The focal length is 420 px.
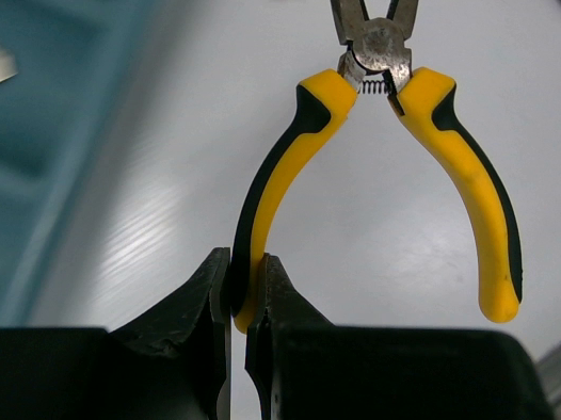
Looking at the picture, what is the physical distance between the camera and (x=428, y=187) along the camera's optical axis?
1.171 ft

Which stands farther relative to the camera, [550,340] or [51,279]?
[550,340]

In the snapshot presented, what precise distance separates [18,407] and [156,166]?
0.973ft

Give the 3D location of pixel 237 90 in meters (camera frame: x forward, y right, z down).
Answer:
(0.322, -0.033, -0.092)

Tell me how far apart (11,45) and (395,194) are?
30.7 centimetres

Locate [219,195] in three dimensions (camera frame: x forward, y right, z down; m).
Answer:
(0.323, -0.047, -0.011)

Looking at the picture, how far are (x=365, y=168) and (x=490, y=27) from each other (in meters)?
0.164

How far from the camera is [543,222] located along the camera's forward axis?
38.0 cm

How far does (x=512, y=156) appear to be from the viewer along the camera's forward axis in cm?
37.1

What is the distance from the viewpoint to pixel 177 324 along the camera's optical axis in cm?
7.8

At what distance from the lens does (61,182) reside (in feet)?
0.705

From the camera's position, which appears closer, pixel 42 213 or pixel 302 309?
pixel 302 309

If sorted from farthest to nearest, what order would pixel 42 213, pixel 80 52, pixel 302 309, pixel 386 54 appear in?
pixel 80 52 > pixel 42 213 > pixel 386 54 > pixel 302 309

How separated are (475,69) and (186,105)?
243 mm

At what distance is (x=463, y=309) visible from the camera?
36.8cm

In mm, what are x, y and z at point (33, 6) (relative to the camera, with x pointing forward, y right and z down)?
(274, -166, -137)

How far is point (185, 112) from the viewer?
12.39 inches

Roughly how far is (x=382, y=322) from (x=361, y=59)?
0.901 feet

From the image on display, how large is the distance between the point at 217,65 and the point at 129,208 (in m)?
0.127

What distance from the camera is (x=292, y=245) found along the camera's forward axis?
336mm

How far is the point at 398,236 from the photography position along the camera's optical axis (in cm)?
35.3

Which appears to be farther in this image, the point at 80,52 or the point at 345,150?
the point at 345,150

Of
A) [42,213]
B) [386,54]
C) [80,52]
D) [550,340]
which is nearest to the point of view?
[386,54]
